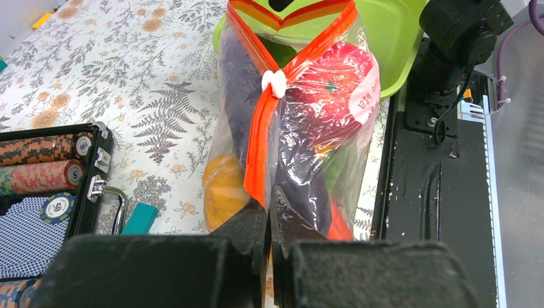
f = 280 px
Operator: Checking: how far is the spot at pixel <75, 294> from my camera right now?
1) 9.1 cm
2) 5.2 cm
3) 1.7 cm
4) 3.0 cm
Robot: 4
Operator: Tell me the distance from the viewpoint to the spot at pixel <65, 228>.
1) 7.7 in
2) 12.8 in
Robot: 2
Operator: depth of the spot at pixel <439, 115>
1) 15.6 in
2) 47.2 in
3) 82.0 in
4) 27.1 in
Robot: 1
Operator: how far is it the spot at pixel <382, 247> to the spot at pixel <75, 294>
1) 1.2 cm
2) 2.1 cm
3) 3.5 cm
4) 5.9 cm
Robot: 3
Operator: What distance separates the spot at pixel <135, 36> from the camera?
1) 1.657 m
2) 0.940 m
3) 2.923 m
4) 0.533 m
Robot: 4
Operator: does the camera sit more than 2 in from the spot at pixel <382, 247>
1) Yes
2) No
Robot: 2
